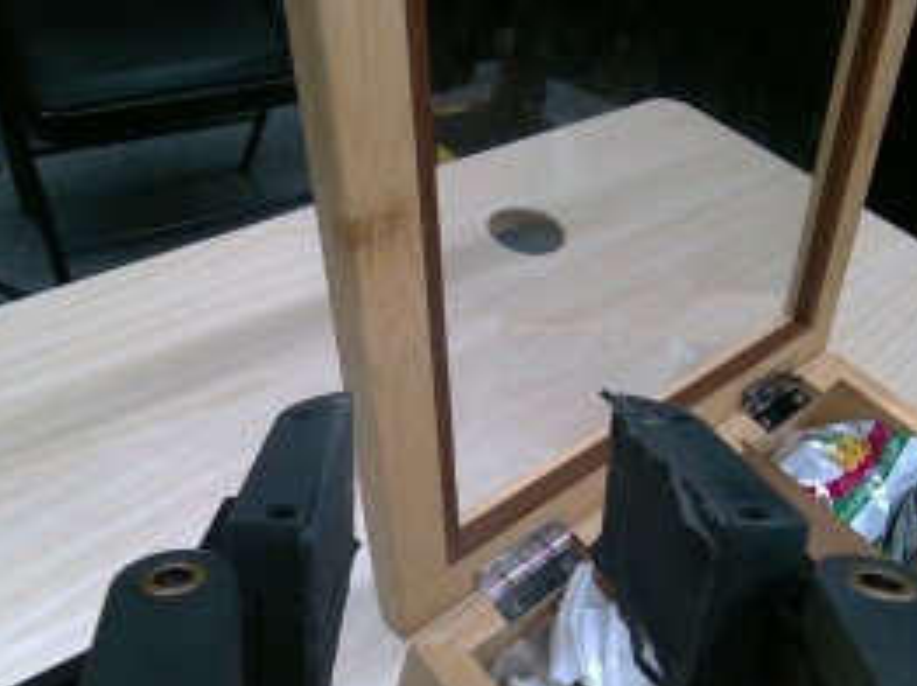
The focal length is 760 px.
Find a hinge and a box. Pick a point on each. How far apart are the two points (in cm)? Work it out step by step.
Hinge: at (526, 572), depth: about 23.4 cm
Box: at (638, 194), depth: about 21.4 cm
Offset in the image plane: about 11.4 cm
Depth offset = 23.4 - 21.4 = 2.0 cm
Straight-line distance = sqrt(offset in the image plane^2 + depth offset^2) = sqrt(11.4^2 + 2.0^2) = 11.6 cm
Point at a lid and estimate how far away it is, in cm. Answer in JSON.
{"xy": [593, 166], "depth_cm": 19.5}
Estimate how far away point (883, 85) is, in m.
0.258
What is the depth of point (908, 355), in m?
0.442
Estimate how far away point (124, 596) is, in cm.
6.7
